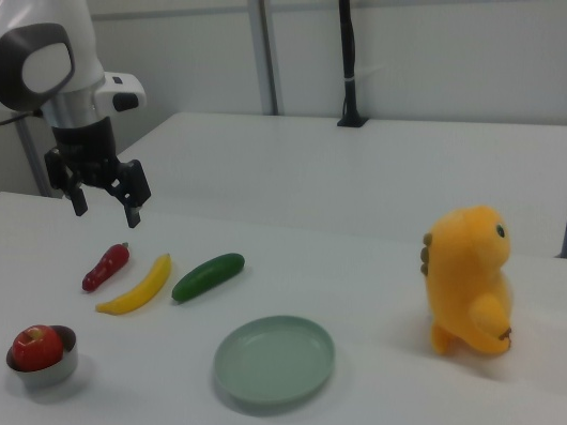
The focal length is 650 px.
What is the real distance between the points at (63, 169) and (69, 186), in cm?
2.7
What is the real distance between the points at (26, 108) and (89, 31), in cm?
12.7
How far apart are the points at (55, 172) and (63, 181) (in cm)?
2.4
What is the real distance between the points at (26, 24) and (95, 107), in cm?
13.9
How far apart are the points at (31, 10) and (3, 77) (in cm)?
8.6
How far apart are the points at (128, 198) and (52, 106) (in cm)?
16.2
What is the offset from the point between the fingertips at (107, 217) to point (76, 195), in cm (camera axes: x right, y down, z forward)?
-4.3, -3.2, -0.8
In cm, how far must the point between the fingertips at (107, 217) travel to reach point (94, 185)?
6.4
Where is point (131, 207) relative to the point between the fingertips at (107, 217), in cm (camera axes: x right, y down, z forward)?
4.4, -1.2, -4.6
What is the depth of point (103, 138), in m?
0.847
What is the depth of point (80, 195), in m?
0.953
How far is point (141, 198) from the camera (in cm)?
89.0
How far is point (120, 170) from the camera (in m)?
0.874
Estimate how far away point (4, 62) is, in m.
0.675
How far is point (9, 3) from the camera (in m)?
0.700
